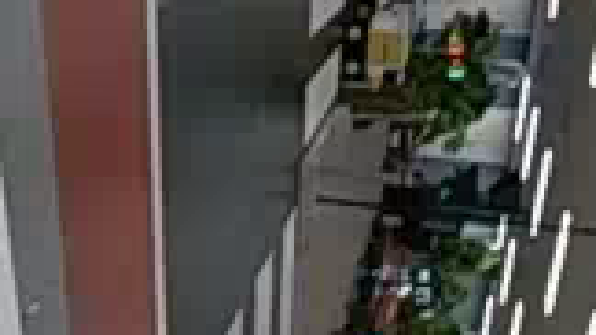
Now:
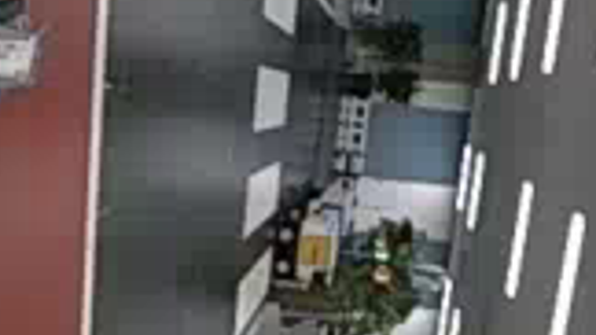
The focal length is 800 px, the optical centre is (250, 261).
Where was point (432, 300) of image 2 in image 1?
[509, 97]
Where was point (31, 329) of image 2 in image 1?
[100, 129]
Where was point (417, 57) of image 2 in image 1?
out of view
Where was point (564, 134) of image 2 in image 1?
out of view
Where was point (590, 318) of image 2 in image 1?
out of view
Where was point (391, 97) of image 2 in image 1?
out of view
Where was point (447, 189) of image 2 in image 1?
out of view
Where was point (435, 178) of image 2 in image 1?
out of view
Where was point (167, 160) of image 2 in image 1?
out of view
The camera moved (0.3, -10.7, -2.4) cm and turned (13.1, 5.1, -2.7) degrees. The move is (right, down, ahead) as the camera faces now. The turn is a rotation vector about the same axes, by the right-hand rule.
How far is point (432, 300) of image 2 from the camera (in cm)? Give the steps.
Same point in image 1: (509, 97)
Lens distortion: small
With the camera's turn undone = (509, 97) rotated by (-13.1, -5.1, 2.7) degrees = (431, 294)
Disparity in y = 294 - 300 = -6 px, too small to triangulate
Depth by eye ≈ 1192.4 cm
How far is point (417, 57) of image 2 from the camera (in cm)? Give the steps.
Same point in image 1: out of view, so can't triangulate
Depth by eye ≈ 1240.1 cm
